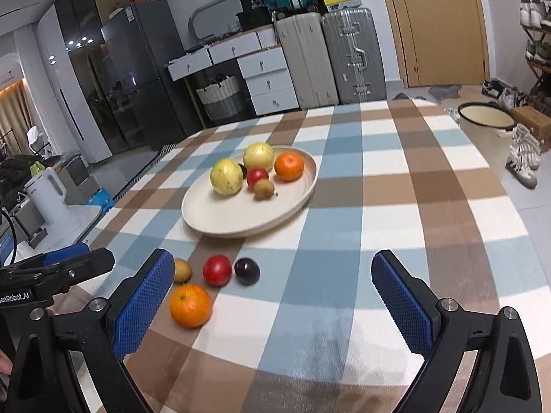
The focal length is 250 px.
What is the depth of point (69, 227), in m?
0.742
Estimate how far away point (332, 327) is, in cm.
17.3
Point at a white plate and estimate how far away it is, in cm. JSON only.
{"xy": [215, 215], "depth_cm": 34.2}
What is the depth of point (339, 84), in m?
1.685
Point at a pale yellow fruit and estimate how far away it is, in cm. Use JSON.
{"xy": [226, 176], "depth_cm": 34.8}
